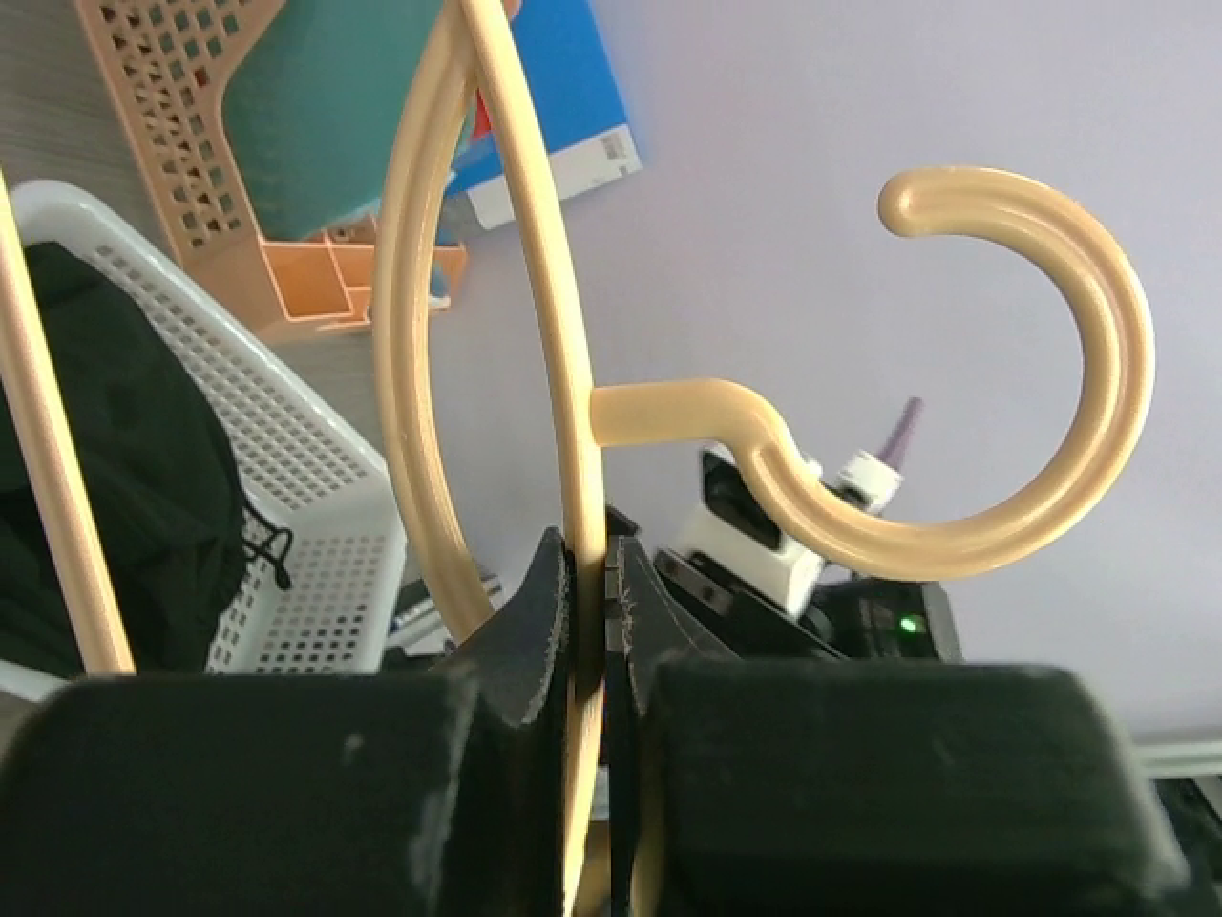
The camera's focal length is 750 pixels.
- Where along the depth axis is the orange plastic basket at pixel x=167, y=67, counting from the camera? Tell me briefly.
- Somewhere near 22.3 inches.
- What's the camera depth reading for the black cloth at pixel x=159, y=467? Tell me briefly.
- It's about 15.1 inches away.
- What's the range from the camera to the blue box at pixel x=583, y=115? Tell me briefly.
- That's 30.7 inches.
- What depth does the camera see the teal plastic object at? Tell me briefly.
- Somewhere near 21.7 inches.
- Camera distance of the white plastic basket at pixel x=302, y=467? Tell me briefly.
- The white plastic basket at pixel x=302, y=467 sits about 23.7 inches away.
